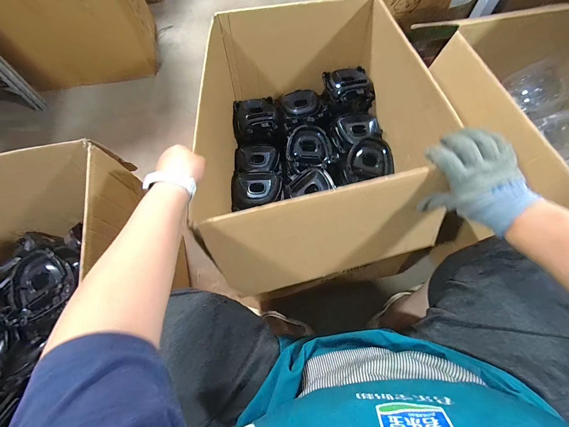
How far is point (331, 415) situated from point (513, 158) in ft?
1.321

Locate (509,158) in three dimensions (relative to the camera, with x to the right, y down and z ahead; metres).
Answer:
(0.313, -0.077, 0.376)

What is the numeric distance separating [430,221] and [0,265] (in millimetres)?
1021

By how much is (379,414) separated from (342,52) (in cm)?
88.8

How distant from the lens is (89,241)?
1.463 ft

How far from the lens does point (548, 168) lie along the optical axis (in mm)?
487

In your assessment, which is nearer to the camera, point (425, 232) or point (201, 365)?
point (201, 365)

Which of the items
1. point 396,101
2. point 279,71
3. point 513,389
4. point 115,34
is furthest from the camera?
point 115,34

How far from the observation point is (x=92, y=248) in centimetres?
44.7

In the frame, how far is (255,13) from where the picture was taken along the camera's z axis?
69.0 centimetres

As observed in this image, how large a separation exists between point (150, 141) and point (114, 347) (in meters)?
0.983

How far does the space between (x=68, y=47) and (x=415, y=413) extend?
1516mm

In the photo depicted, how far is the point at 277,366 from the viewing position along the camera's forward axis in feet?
1.446

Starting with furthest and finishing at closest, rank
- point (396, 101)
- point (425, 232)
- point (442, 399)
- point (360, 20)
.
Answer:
1. point (360, 20)
2. point (396, 101)
3. point (425, 232)
4. point (442, 399)

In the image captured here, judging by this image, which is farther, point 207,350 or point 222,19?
point 222,19

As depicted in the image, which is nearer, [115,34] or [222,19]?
[222,19]

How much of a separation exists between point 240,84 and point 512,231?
774mm

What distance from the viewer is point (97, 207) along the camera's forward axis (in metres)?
0.473

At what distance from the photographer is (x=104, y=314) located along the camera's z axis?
0.836ft

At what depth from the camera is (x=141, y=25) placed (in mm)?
1120

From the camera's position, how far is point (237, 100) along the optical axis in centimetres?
86.7

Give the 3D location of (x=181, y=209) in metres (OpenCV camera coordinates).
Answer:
(-0.138, -0.006, 0.363)

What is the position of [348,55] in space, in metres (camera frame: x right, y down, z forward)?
(0.195, -0.483, 0.823)
